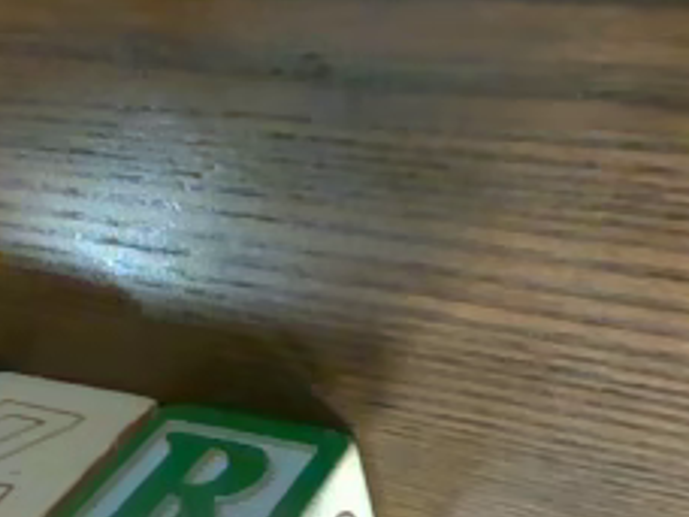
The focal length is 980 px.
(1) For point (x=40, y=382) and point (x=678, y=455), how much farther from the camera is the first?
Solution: 4.3cm
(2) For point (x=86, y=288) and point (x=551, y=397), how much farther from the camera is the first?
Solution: 2.7cm
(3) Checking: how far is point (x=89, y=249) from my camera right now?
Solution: 12.4cm
